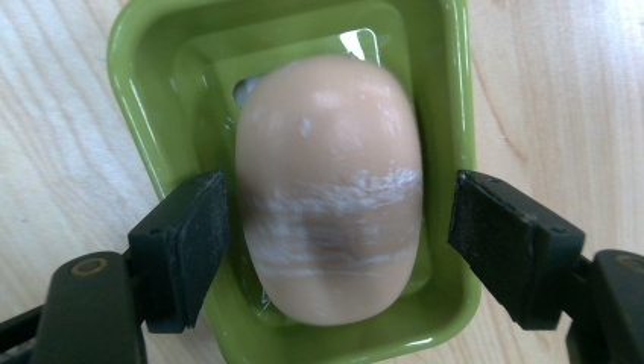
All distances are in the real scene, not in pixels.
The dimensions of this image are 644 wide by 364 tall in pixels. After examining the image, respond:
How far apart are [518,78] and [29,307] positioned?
0.221 m

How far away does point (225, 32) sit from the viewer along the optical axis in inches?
4.04

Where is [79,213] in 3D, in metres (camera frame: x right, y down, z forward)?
(-0.093, 0.012, 0.126)

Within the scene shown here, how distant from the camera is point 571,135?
14.3cm

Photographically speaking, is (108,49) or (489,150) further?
(489,150)

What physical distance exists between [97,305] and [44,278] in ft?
0.365

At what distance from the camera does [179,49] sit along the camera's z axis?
0.098 metres

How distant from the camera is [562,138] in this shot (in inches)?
5.62

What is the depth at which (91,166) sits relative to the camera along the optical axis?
12.1 cm

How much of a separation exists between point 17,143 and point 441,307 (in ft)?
0.544

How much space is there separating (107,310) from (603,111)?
18.6cm

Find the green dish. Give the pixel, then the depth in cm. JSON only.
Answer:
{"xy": [448, 99], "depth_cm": 9.8}

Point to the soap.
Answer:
[330,182]

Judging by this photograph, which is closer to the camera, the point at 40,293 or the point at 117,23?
the point at 117,23

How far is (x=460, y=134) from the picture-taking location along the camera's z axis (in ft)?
0.330

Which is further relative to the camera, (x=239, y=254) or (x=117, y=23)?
(x=239, y=254)

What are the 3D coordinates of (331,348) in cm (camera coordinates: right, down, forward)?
(0.4, 6.2, 12.3)

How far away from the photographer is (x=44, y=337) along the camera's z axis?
0.048 m

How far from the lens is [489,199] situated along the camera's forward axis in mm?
78
